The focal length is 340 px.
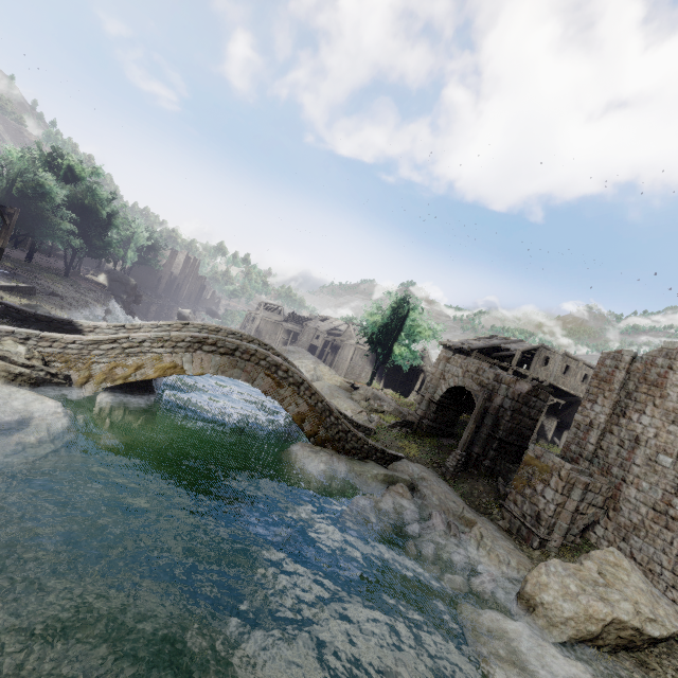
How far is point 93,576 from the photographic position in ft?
24.9

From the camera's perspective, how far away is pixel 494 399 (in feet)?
66.6

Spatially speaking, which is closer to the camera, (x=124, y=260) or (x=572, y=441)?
(x=572, y=441)

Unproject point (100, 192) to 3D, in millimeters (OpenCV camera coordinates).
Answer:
(-25699, -15784, 36469)

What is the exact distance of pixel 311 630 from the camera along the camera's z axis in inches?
324

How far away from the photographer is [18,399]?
10.6 meters

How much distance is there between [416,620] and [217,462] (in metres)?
9.30

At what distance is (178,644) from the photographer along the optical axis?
693cm

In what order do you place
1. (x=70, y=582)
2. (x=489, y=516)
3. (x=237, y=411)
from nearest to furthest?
1. (x=70, y=582)
2. (x=489, y=516)
3. (x=237, y=411)

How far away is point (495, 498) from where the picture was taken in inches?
656

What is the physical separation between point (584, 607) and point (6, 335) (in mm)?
20340

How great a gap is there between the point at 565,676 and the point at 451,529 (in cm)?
533

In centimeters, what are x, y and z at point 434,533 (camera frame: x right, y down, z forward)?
(373, 755, 1317)

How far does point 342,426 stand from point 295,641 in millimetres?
10025

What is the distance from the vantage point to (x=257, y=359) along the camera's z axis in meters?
15.3

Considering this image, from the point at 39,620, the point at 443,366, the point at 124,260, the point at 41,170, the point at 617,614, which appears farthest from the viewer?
the point at 124,260

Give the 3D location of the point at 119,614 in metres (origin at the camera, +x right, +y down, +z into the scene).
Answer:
(-4.57, 5.74, 7.05)

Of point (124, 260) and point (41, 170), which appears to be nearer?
point (41, 170)

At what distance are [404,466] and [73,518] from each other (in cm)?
1400

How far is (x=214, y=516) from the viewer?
11078 mm

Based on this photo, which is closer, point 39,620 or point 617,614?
point 39,620

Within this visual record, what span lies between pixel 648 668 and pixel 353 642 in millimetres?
8363

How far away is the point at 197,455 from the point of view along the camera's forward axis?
14477 millimetres
